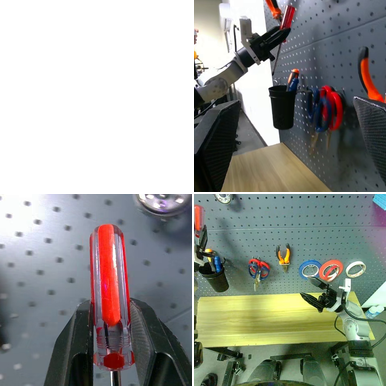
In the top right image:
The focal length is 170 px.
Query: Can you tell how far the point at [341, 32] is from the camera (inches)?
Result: 12.2 inches.
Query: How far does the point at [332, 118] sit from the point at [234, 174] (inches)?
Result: 17.1 inches.
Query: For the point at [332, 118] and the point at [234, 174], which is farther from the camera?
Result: The point at [234, 174].
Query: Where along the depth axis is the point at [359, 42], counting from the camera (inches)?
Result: 11.0 inches.
